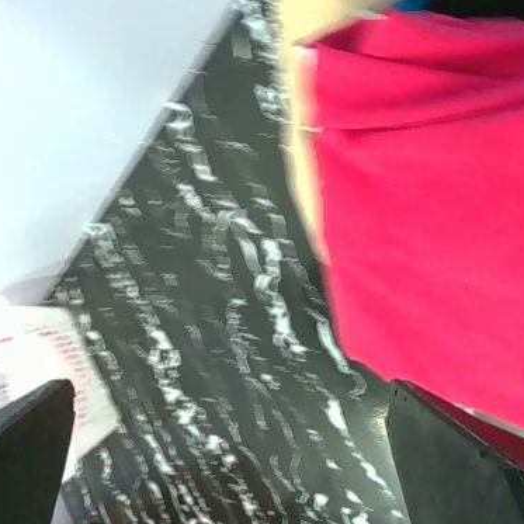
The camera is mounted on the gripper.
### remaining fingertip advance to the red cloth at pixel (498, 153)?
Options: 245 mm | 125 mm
125 mm

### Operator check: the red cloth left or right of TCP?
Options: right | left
right

